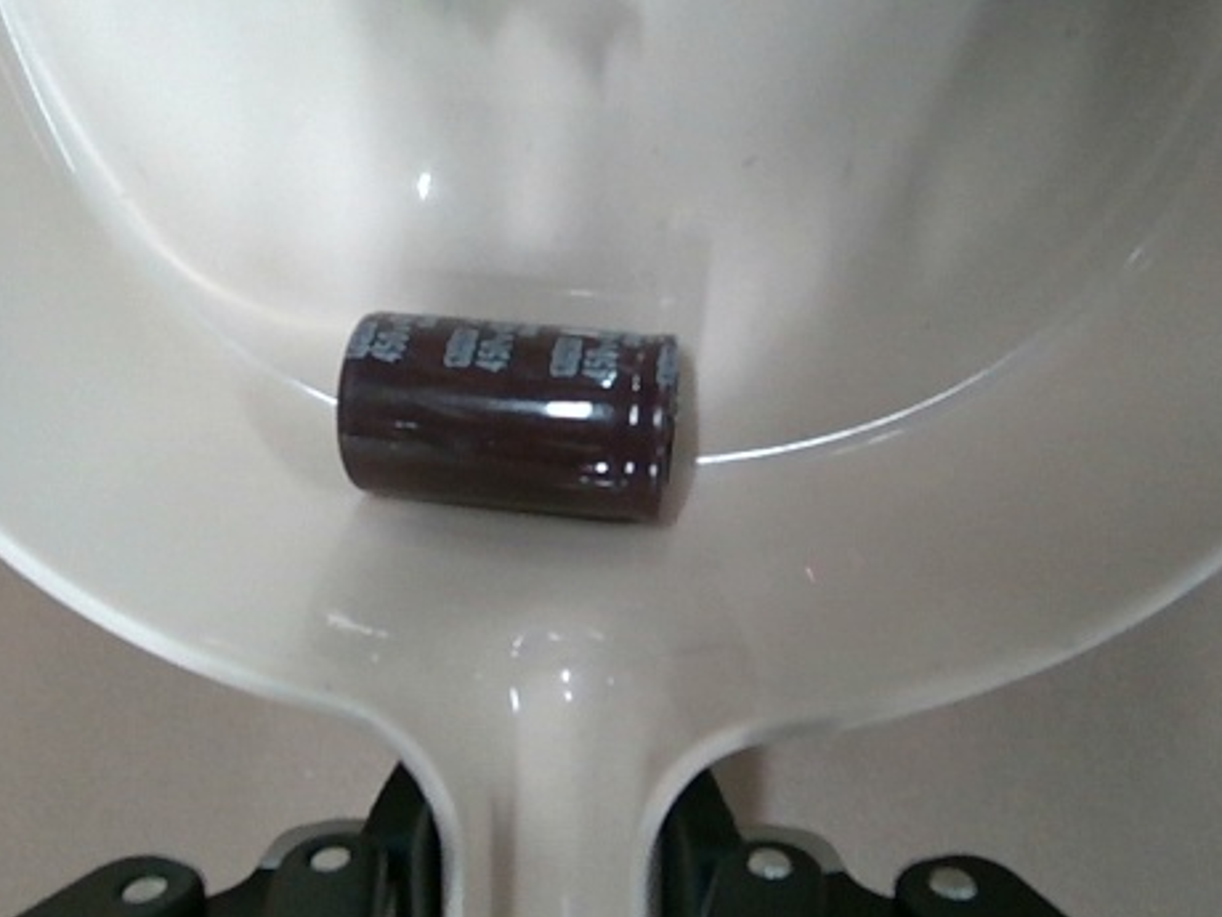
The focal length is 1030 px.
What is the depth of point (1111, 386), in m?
0.159
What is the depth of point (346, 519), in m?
0.169
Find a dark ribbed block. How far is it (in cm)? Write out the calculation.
Pixel: (516, 410)
Edges: (506, 511), (522, 325)
Span in pixels = sqrt((522 - 506)**2 + (511 - 325)**2) = 187 px
Actual span ~ 3.0 cm
Depth = focal length * actual span / span in pixels = 1030 * 3.0 / 187 = 16.5 cm
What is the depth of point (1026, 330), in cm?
17.4
